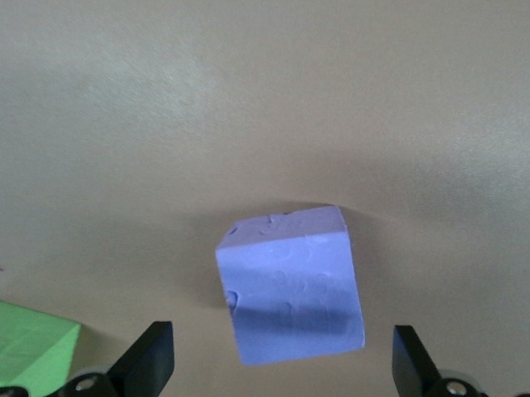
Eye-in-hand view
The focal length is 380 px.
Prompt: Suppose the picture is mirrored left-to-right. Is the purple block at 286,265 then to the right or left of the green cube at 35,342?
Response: left

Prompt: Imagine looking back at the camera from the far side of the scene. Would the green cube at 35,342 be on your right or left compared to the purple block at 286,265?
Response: right

